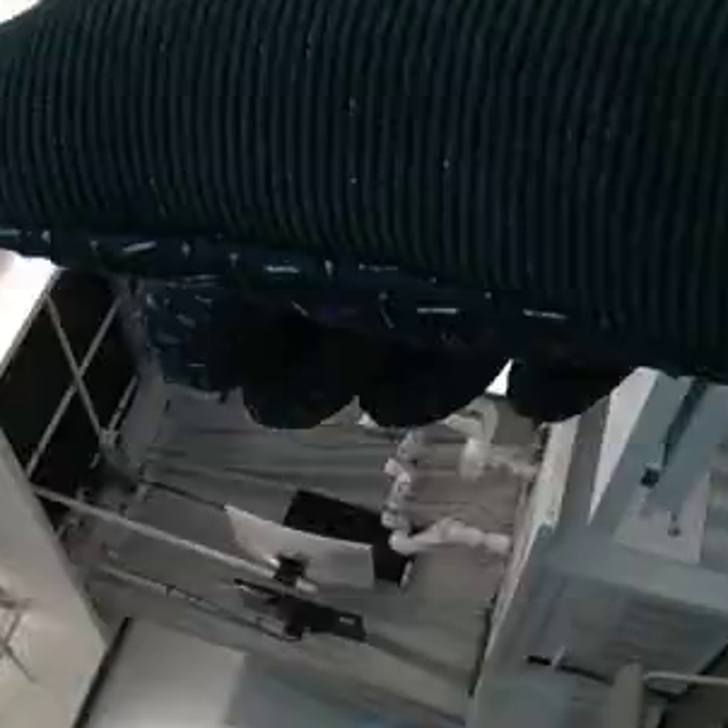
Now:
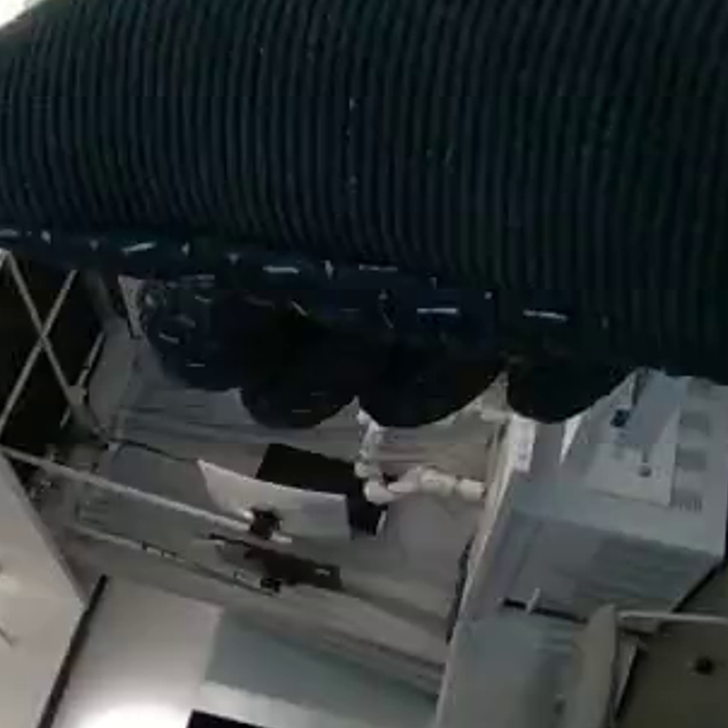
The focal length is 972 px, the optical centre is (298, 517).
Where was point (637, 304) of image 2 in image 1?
on the gripper
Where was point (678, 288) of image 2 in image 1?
on the gripper
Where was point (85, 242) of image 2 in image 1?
on the gripper
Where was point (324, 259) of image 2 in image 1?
on the gripper
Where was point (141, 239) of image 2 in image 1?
on the gripper
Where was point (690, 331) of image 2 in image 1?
on the gripper
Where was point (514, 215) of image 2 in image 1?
on the gripper
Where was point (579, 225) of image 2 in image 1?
on the gripper
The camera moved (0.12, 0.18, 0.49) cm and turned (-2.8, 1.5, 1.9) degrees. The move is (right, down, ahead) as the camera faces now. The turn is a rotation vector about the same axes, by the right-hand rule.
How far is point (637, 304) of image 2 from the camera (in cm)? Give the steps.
Match in image 1: it moves with the camera, so can't triangulate
Depth by eye ≈ 7.3 cm
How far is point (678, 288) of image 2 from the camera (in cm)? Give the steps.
Match in image 1: it moves with the camera, so can't triangulate
Depth by eye ≈ 7.1 cm
